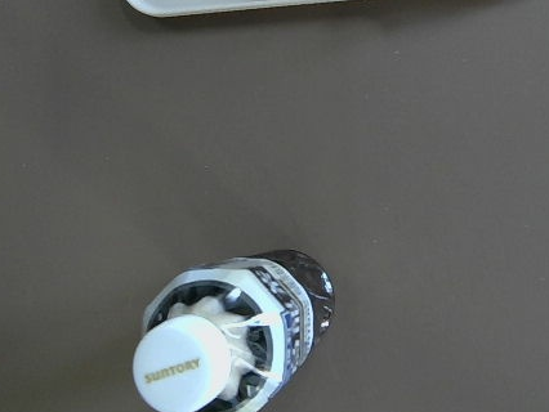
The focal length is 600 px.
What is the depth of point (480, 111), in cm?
38.4
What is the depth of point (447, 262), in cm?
37.9
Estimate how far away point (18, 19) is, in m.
0.474
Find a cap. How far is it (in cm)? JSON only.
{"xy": [183, 355], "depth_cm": 20.2}
